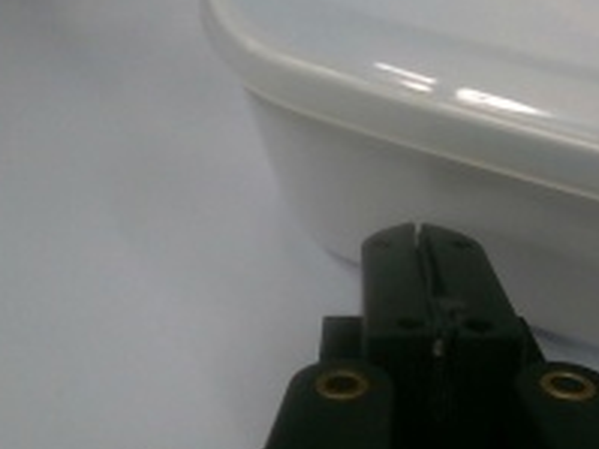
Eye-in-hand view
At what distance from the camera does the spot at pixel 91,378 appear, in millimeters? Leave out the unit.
140
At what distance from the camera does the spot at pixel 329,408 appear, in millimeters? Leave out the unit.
67
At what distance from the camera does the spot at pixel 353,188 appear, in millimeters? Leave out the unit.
98
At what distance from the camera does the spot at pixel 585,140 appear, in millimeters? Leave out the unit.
68
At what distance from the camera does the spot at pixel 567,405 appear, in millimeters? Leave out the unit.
66
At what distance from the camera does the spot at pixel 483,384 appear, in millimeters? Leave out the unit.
74
